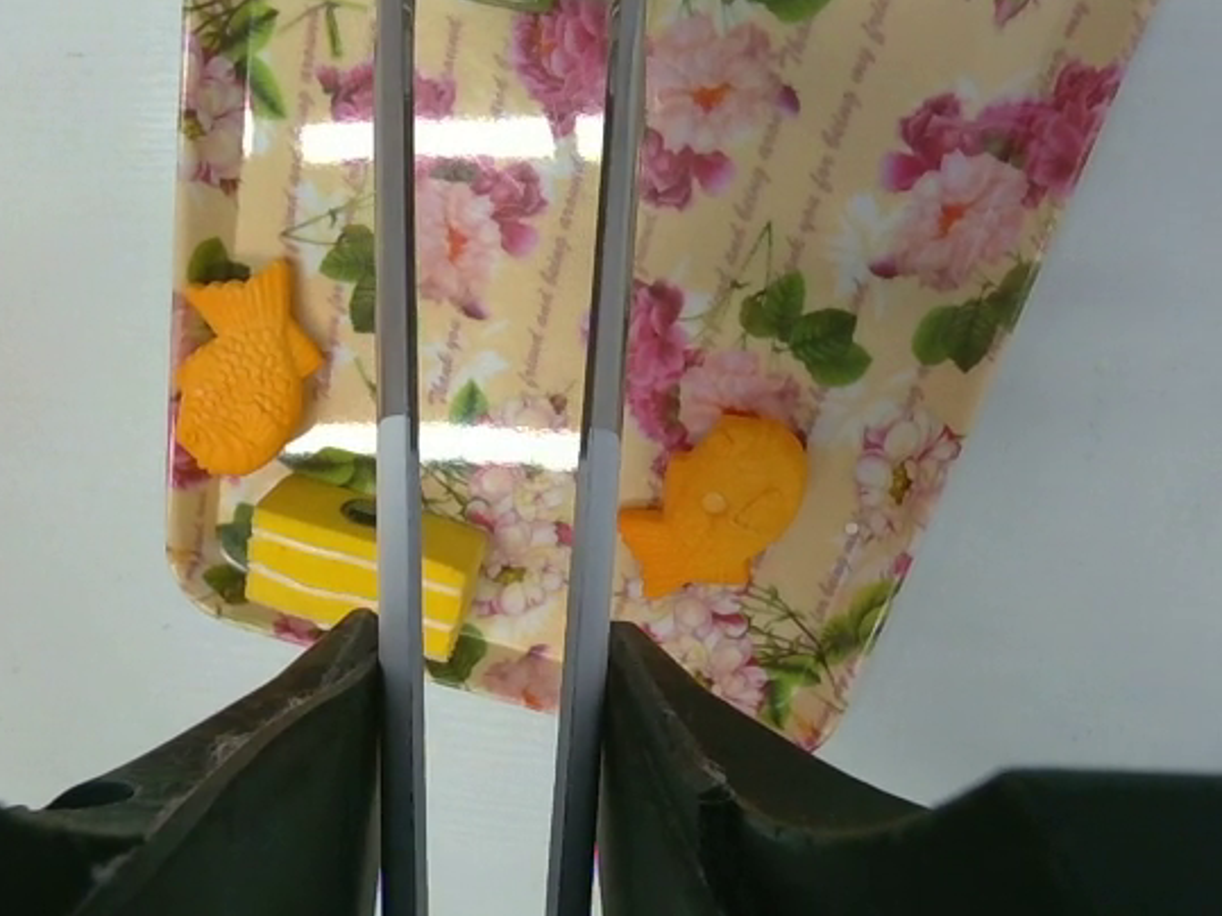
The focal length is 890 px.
**To reach the orange fish-shaped cake seen at column 731, row 490, which way would the yellow layered cake seen at column 314, row 533 need to slide across the image, right or left?
[A] left
[B] right**
B

**Along the horizontal axis of the image, is the yellow layered cake seen at column 314, row 533 left or right of the floral tray seen at column 867, row 148?
[A] right
[B] left**
B

**Assess: is the orange fish-shaped cake seen at column 731, row 490 narrow enough for a finger spread of 2.6 inches?
[A] Yes
[B] No**
A

**In the image, going from the yellow layered cake seen at column 314, row 533 to the floral tray seen at column 867, row 148, is the direction up or down?
[A] down
[B] up**
B

**The floral tray seen at column 867, row 148 won't move. To reach it, does the orange fish-shaped cake seen at column 731, row 490 go up or down in the image?
[A] down
[B] up**
B

